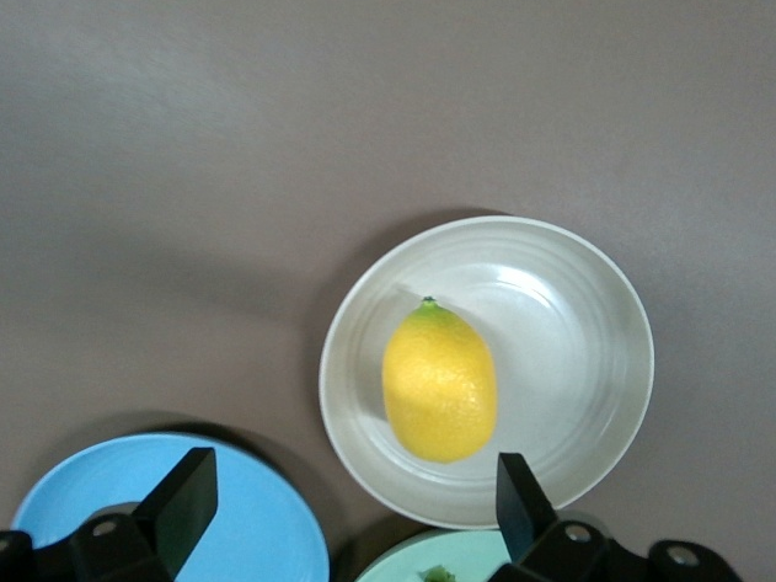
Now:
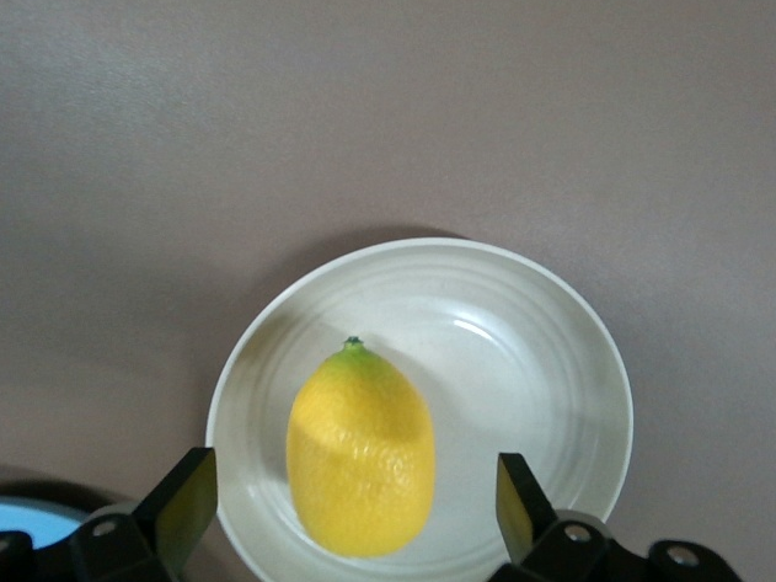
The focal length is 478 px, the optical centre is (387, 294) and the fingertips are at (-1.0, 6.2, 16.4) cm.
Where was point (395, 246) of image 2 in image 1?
[456, 225]
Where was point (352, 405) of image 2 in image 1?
[434, 345]
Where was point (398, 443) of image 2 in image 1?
[470, 371]
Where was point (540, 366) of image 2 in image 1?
[576, 314]
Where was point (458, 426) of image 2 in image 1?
[511, 365]
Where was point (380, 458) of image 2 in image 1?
[457, 382]
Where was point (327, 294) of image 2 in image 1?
[404, 265]
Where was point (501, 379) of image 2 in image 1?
[544, 327]
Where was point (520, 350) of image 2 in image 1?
[559, 303]
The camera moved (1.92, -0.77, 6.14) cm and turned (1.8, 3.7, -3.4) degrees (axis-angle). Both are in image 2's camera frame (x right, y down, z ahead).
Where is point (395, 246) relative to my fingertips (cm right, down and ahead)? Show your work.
Match in image 1: (456, 225)
Lens distortion: small
With the camera's turn undone = (456, 225) rotated by (-1.8, -3.7, 3.4) degrees = (428, 244)
Disparity in x = 428 - 395 = 33 px
Pixels from centre = 428 - 387 = 41 px
Depth = (focal length · move right - pixels from centre · move ahead) / disparity = (478 · 1.92 - 41 · 6.14) / 33 = (917.76 - 251.74) / 33 = 666.02 / 33 = 20.2 cm
Right of the camera = (x - centre x) · depth / focal length = (395 - 387) · 20.2 / 478 = 0.3 cm
Down from the camera = (y - centre y) · depth / focal length = (246 - 294) · 20.2 / 478 = -2.0 cm
From the fingertips = (right, down, depth) - fingertips = (0.3, -2.0, 20.2) - (-1.0, 6.2, 16.4) = (1.3, -8.2, 3.8) cm
Is that point where the fingertips would close? no
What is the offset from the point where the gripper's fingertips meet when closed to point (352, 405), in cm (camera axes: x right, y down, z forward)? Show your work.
Match in image 1: (434, 345)
Lens distortion: small
With the camera's turn undone = (434, 345) rotated by (-1.8, -3.7, 3.4) degrees = (400, 362)
Disparity in x = 400 - 352 = 48 px
Pixels from centre = 400 - 387 = 13 px
Depth = (focal length · move right - pixels from centre · move ahead) / disparity = (478 · 1.92 - 13 · 6.14) / 48 = (917.76 - 79.82) / 48 = 837.94 / 48 = 17.5 cm
Right of the camera = (x - centre x) · depth / focal length = (352 - 387) · 17.5 / 478 = -1.3 cm
Down from the camera = (y - centre y) · depth / focal length = (405 - 294) · 17.5 / 478 = 4.1 cm
From the fingertips = (right, down, depth) - fingertips = (-1.3, 4.1, 17.5) - (-1.0, 6.2, 16.4) = (-0.3, -2.1, 1.1) cm
Is that point where the fingertips would close? no
